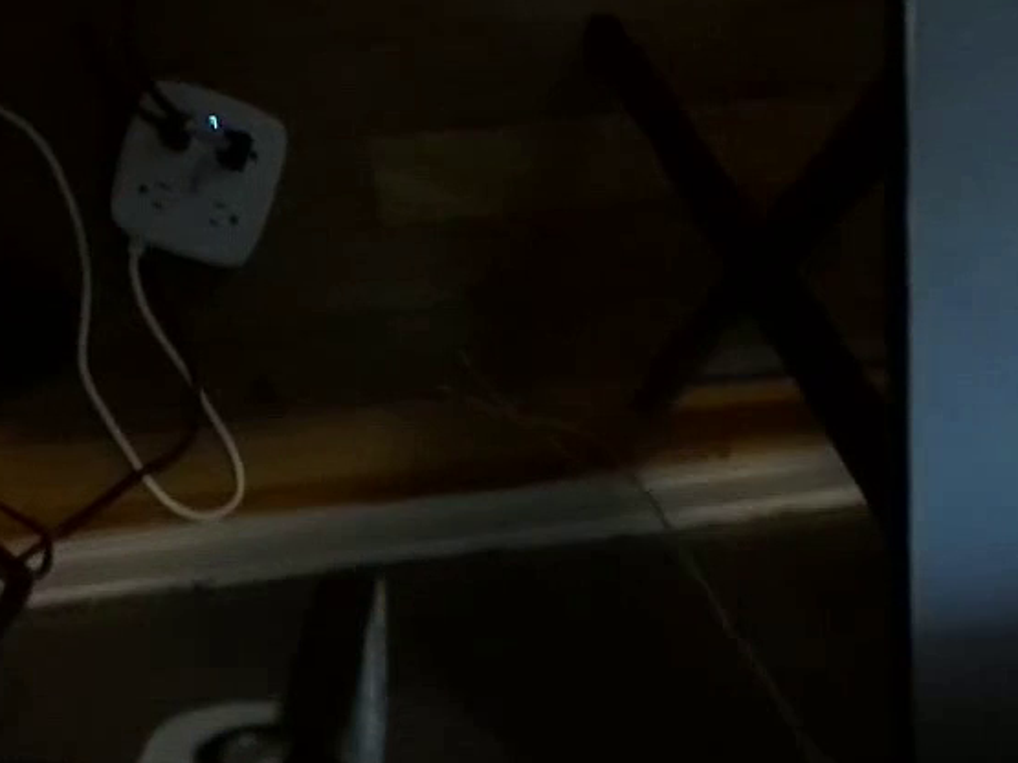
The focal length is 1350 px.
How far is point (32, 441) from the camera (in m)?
0.955
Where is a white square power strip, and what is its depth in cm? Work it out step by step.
Pixel: (191, 204)
Edge pixels: (174, 254), (220, 94)
Size in pixels = √((220 - 174)² + (254 - 94)²) = 166 px
Actual size ≈ 11.0 cm
Depth = focal length × actual size / size in pixels = 1350 × 11.0 / 166 = 89.5 cm
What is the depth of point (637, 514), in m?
0.951
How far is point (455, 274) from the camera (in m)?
0.961
